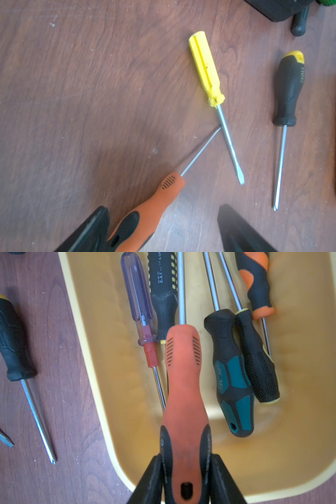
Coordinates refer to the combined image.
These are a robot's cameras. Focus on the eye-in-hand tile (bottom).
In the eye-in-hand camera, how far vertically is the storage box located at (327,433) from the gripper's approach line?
up 1.0 centimeters
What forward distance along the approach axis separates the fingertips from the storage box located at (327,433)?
1.6 centimeters
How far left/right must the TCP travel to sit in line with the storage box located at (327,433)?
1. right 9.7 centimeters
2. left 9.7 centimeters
1.
